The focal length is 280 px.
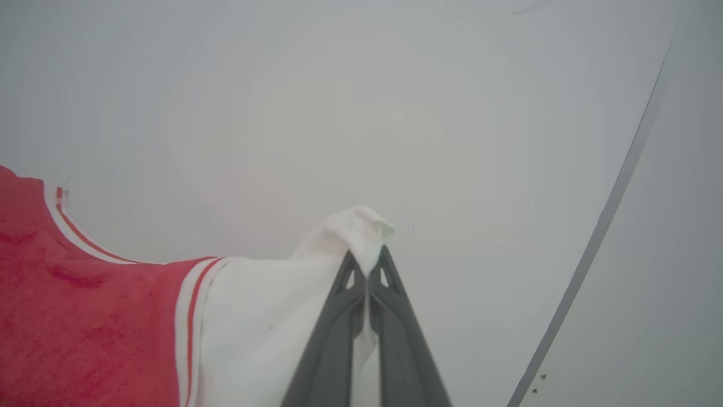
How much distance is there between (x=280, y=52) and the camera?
35.3 cm
